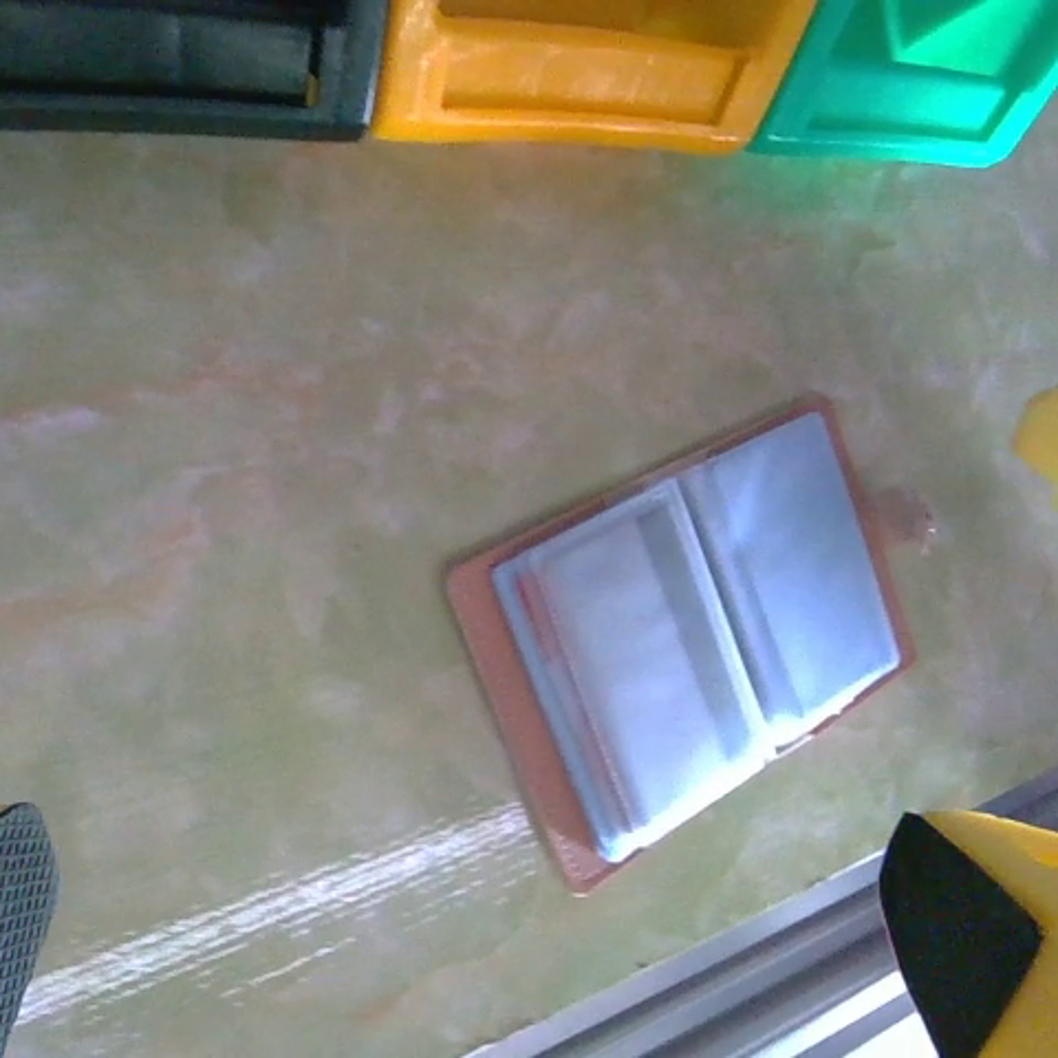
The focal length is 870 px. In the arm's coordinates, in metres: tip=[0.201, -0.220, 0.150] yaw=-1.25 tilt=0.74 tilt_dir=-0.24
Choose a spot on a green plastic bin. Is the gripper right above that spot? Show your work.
Green plastic bin: at (946, 82)
Where the gripper would land: (235, 690)
Offset right in the picture ≈ 0.208 m
Offset up in the picture ≈ 0.191 m
Picture right, in the arm's axes = (cos(yaw), sin(yaw)) = (cos(-1.25), sin(-1.25)) = (0.315, -0.949)
Picture up, in the arm's axes = (-sin(yaw), cos(yaw)) = (0.949, 0.315)
Move = offset right × picture right + offset up × picture up = 0.208 × (0.315, -0.949) + 0.191 × (0.949, 0.315) = (0.247, -0.137) m
New position = tip + move = (0.201, -0.220) + (0.247, -0.137) = (0.448, -0.357) m
Length of the move = √(0.247² + (-0.137)²) = 0.282 m
Lined up (within 0.02 m)? 0.282 ≥ 0.02, so no
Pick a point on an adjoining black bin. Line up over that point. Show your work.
Adjoining black bin: at (230, 67)
Where the gripper would land: (235, 690)
Offset right in the picture ≈ -0.014 m
Offset up in the picture ≈ 0.139 m
Picture right, in the arm's axes = (cos(yaw), sin(yaw)) = (cos(-1.25), sin(-1.25)) = (0.315, -0.949)
Picture up, in the arm's axes = (-sin(yaw), cos(yaw)) = (0.949, 0.315)
Move = offset right × picture right + offset up × picture up = -0.014 × (0.315, -0.949) + 0.139 × (0.949, 0.315) = (0.128, 0.057) m
New position = tip + move = (0.201, -0.220) + (0.128, 0.057) = (0.329, -0.163) m
Length of the move = √(0.128² + 0.057²) = 0.140 m
Lined up already (within 0.02 m)? 0.140 ≥ 0.02, so no
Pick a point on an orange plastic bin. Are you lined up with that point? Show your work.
Orange plastic bin: at (682, 76)
Where the gripper would land: (235, 690)
Offset right in the picture ≈ 0.105 m
Offset up in the picture ≈ 0.166 m
Picture right, in the arm's axes = (cos(yaw), sin(yaw)) = (cos(-1.25), sin(-1.25)) = (0.315, -0.949)
Picture up, in the arm's axes = (-sin(yaw), cos(yaw)) = (0.949, 0.315)
Move = offset right × picture right + offset up × picture up = 0.105 × (0.315, -0.949) + 0.166 × (0.949, 0.315) = (0.191, -0.047) m
New position = tip + move = (0.201, -0.220) + (0.191, -0.047) = (0.392, -0.267) m
Length of the move = √(0.191² + (-0.047)²) = 0.197 m
Lined up (within 0.02 m)? 0.197 ≥ 0.02, so no
